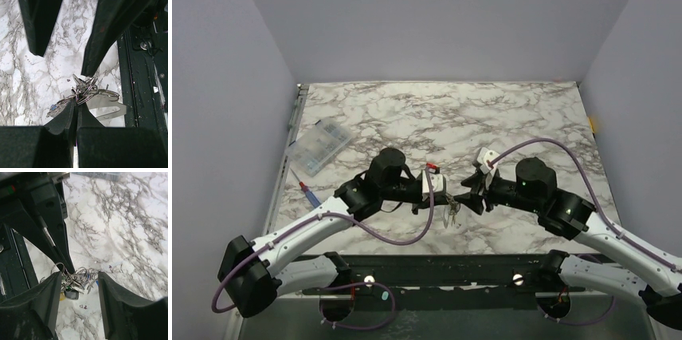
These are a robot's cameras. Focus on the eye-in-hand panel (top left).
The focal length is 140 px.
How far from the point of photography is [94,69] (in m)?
0.098

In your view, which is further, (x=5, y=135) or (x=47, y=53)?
(x=47, y=53)

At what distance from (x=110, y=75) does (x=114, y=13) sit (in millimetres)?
302

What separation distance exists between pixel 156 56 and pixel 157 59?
1.2cm

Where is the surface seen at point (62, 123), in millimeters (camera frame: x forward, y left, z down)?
(84, 13, 24)

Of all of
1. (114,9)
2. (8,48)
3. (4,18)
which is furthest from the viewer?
(4,18)

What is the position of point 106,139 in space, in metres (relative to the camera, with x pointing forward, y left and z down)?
(0.032, -0.005, 0.013)

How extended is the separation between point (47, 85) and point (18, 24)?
258 mm

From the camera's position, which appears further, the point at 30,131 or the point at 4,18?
the point at 4,18

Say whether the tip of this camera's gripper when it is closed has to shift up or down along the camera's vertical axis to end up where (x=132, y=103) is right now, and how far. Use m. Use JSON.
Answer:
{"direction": "down", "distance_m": 0.028}

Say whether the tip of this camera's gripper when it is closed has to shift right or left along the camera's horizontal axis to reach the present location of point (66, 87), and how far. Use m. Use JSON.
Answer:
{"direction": "left", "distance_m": 0.039}

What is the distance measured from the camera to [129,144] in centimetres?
3.1

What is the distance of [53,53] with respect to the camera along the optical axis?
0.410m

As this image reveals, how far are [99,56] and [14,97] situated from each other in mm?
346

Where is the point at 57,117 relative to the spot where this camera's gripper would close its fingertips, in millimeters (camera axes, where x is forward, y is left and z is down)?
(-54, 11, 2)

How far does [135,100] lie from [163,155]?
1.097 ft

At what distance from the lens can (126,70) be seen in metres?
0.374

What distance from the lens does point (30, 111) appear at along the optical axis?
1.153ft

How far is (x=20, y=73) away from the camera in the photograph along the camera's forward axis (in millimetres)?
394

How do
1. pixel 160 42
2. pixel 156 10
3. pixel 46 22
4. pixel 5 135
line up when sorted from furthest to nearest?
pixel 160 42
pixel 156 10
pixel 46 22
pixel 5 135

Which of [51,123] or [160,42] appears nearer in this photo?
[51,123]

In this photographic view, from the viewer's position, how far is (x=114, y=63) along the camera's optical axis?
38.2 centimetres

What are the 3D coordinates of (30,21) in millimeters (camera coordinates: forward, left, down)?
(93, 37, -43)

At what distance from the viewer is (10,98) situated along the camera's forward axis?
1.210ft

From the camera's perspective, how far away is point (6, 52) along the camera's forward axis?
1.400 ft

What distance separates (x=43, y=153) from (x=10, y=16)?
0.567 meters

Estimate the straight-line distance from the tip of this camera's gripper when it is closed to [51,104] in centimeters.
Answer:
22.1
